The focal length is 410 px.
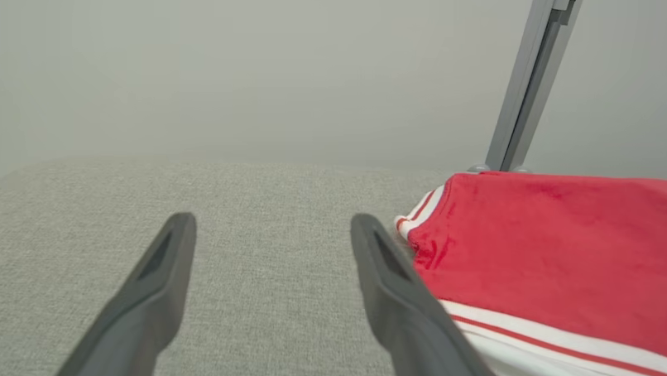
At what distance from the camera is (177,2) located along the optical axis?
587 mm

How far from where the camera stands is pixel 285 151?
0.706 m

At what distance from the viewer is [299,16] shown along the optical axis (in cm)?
59.9

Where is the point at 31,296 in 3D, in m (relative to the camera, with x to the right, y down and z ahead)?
(-0.181, 0.066, 0.218)

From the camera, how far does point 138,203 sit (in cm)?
31.7

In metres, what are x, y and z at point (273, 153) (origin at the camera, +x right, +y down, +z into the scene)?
(-0.107, -0.059, 0.707)

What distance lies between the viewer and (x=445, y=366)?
6.6 centimetres

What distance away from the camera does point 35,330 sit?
19.7 centimetres

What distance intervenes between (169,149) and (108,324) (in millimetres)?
697

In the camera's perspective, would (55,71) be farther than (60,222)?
Yes

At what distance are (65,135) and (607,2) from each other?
2.921 ft

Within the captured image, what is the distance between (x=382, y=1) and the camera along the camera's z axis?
58.9 cm

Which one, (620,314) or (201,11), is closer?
(620,314)

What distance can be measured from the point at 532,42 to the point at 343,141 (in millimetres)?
309

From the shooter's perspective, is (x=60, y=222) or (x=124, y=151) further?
(x=124, y=151)

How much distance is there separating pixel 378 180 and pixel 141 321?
1.064 feet

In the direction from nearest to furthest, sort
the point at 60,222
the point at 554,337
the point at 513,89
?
the point at 554,337 < the point at 60,222 < the point at 513,89

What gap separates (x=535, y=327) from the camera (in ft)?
0.711

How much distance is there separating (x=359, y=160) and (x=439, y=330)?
0.641 meters

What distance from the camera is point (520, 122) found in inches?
27.20

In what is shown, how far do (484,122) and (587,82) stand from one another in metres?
0.154

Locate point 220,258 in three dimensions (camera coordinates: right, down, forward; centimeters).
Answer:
(-7.5, 4.7, 25.7)

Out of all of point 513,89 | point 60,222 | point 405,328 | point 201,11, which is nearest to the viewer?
point 405,328
